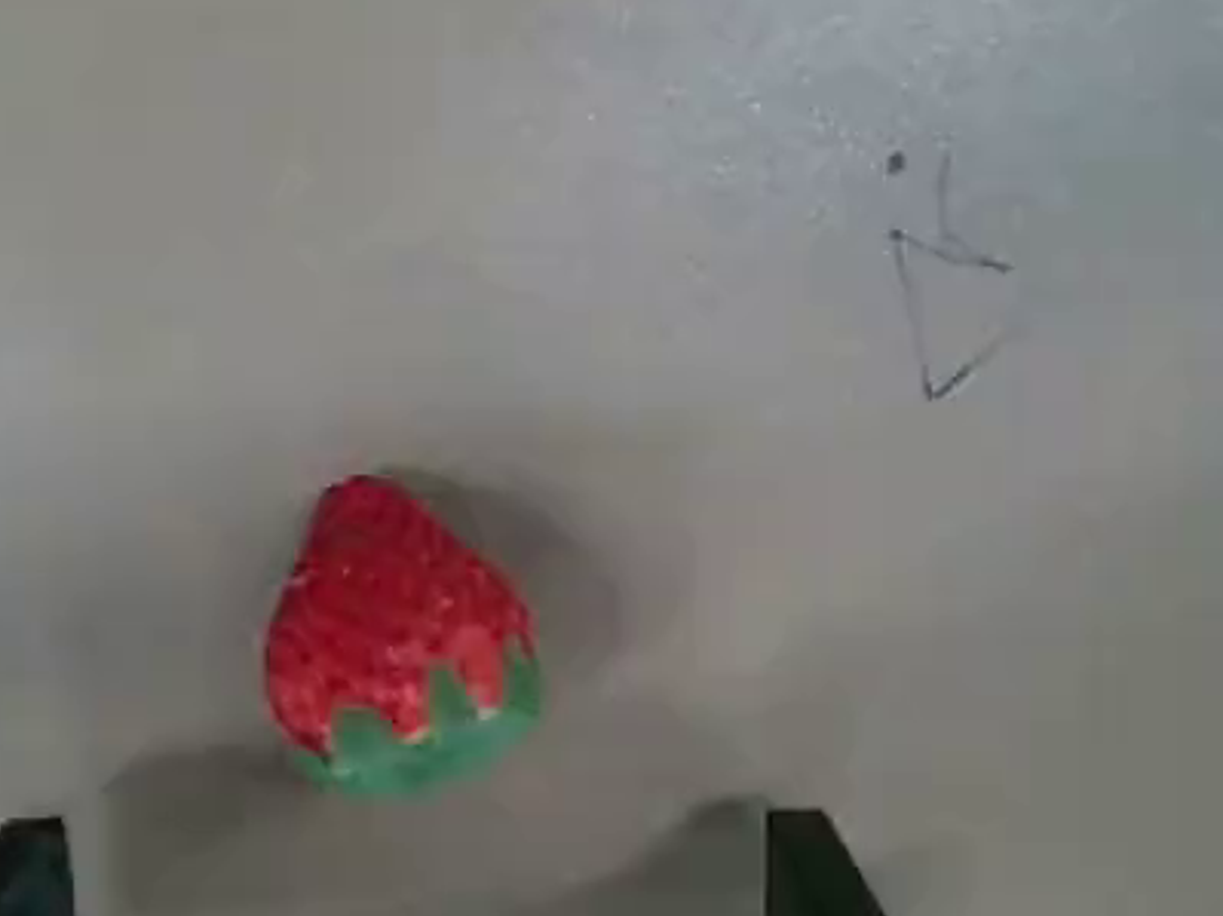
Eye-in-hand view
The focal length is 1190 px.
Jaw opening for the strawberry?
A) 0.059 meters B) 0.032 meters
B)
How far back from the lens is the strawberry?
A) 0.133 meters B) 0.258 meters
A)
